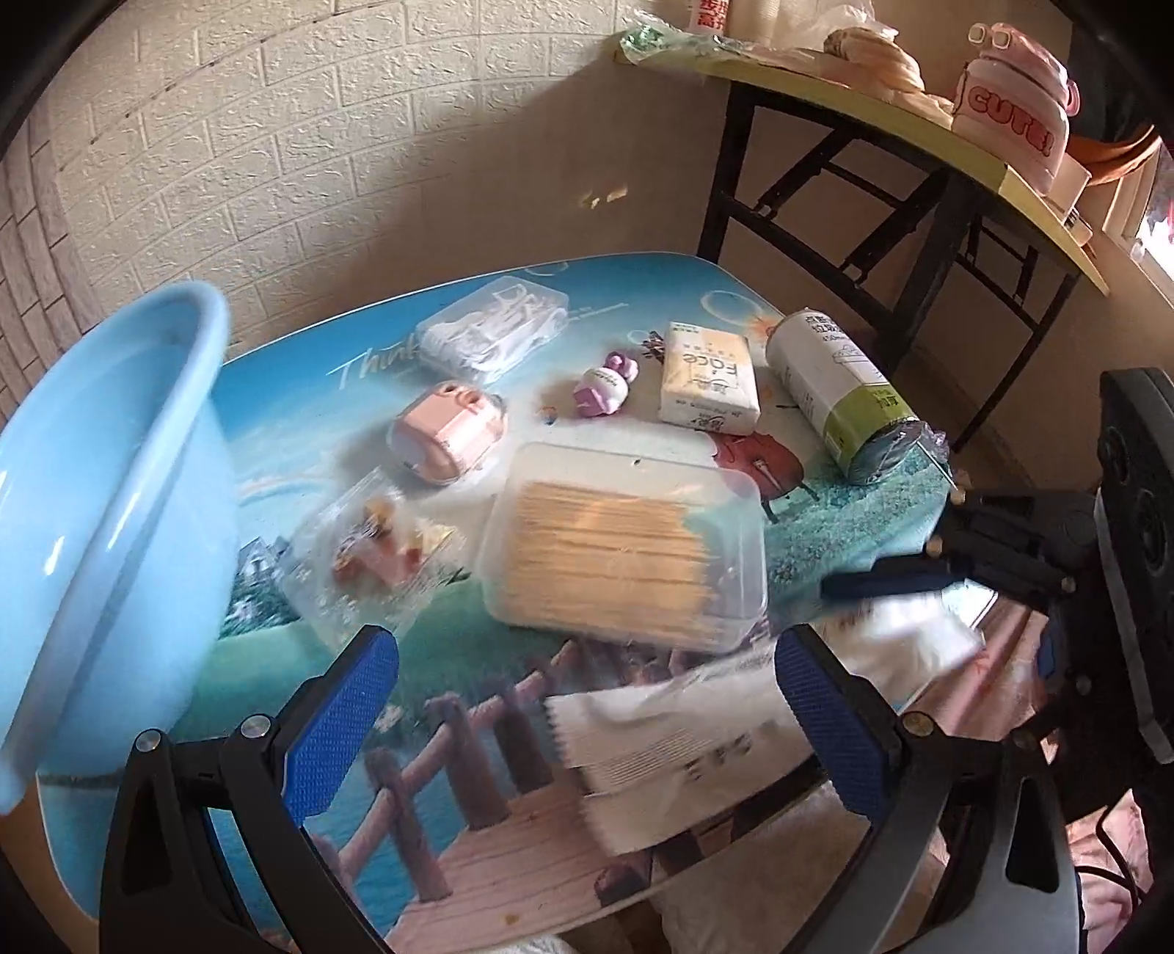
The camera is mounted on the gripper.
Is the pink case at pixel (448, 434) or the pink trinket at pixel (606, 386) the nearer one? the pink case
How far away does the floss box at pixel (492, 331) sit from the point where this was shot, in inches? 8.9 inches
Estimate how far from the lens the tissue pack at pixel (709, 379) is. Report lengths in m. 0.208 metres
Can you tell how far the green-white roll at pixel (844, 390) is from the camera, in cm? 18.7 centimetres
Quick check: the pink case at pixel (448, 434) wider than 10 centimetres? no
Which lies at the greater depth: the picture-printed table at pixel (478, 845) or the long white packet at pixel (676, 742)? the long white packet
